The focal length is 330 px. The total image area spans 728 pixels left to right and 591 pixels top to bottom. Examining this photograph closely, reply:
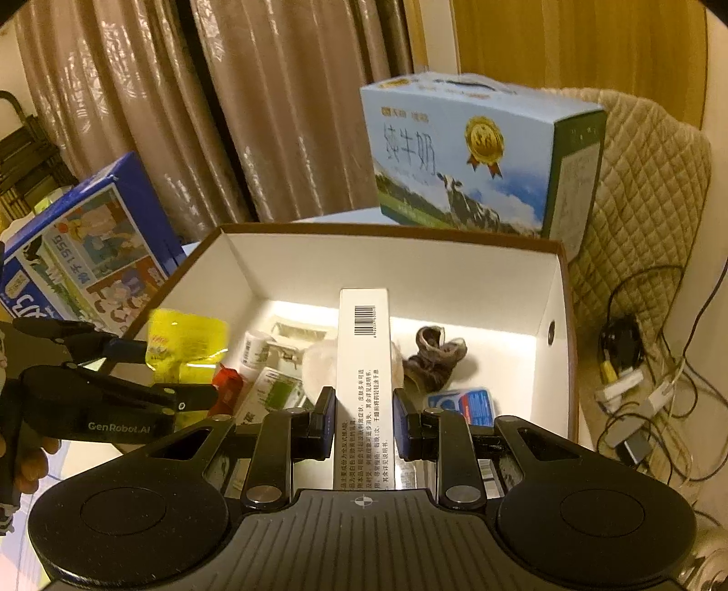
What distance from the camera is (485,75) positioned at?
1.198 ft

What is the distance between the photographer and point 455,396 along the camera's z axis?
0.838 feet

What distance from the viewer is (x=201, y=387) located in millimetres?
204

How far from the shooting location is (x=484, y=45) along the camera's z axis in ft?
1.087

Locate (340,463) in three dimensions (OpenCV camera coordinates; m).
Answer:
(-0.009, 0.056, 0.118)

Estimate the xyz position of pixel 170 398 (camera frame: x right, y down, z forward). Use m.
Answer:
(-0.110, 0.049, 0.169)

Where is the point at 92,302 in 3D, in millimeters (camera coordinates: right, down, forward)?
(-354, -16, 340)

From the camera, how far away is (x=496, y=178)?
28.4 cm

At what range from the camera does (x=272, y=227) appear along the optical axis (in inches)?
12.75

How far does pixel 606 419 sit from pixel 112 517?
0.712m

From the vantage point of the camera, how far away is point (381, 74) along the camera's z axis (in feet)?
3.159

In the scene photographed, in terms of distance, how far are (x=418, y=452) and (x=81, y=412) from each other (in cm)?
14.9

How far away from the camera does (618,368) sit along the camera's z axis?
54.4 centimetres

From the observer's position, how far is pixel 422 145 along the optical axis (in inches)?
13.53

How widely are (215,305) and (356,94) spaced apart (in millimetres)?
1075

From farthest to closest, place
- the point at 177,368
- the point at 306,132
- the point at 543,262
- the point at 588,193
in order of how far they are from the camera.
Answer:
the point at 306,132
the point at 588,193
the point at 543,262
the point at 177,368

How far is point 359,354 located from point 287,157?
138.4 centimetres

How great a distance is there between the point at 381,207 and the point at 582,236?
29.1 centimetres

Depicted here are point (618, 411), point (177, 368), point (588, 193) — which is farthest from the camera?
point (618, 411)

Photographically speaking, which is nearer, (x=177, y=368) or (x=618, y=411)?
(x=177, y=368)

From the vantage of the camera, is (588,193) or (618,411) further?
(618,411)

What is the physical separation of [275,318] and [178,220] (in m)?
1.475

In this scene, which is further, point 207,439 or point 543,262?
point 543,262
